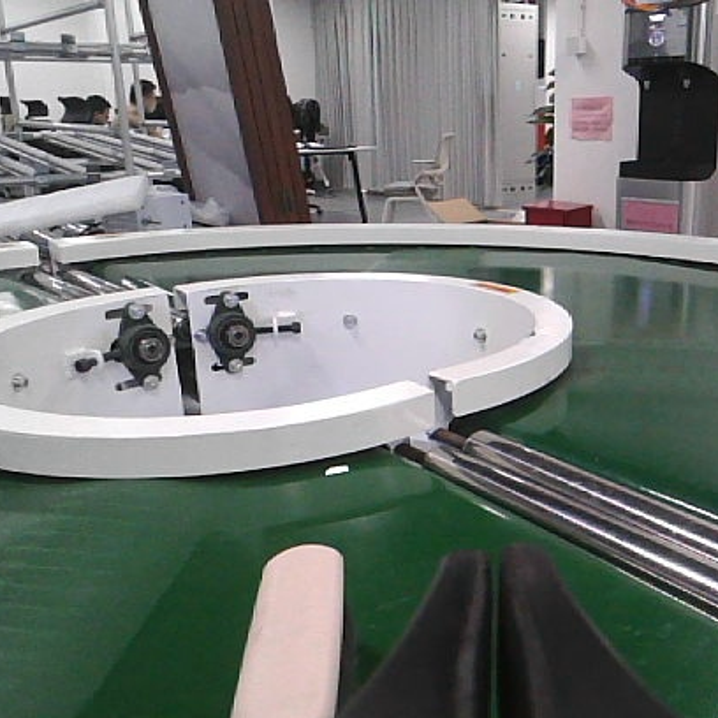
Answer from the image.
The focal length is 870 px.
fingertips to the broom (millimeters):
221
